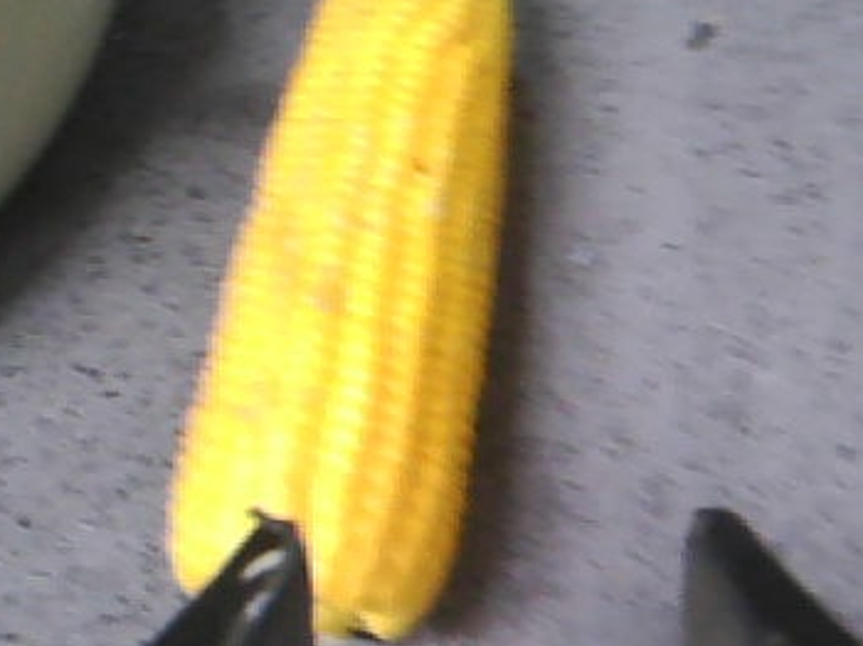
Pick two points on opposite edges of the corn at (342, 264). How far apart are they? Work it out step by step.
Actual size ~ 4.9 cm
Edge pixels: (234, 245), (491, 292)
Apparent size = sqrt((491 - 234)**2 + (292 - 245)**2) = 261 px
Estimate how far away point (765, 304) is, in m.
0.25
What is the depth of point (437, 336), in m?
0.22
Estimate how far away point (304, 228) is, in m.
0.22
